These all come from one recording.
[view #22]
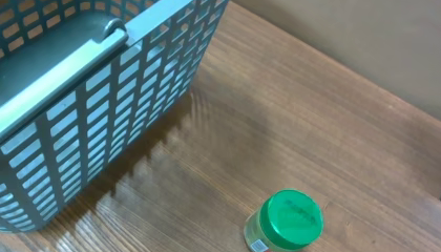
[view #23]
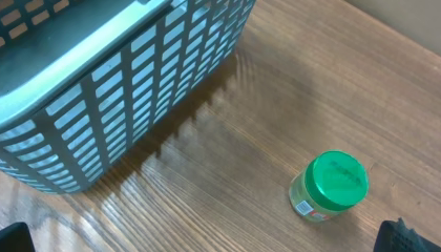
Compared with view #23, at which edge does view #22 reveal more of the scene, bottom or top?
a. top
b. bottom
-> a. top
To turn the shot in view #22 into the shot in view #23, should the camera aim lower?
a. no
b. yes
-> b. yes
